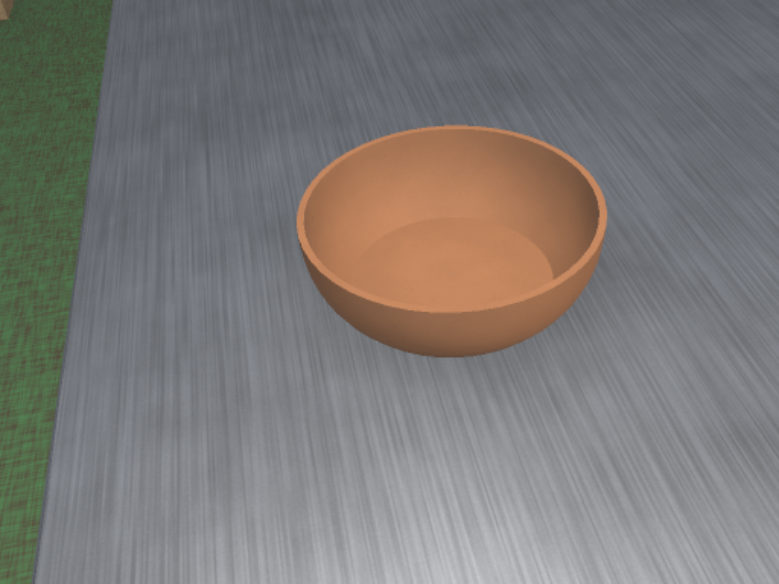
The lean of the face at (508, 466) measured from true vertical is 90°.
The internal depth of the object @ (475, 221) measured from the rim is 3.7 cm.
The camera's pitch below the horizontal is 42°.
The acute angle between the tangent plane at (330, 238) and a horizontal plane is 64°.
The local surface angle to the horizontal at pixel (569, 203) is 75°.
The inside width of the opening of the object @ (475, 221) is 11.4 cm.
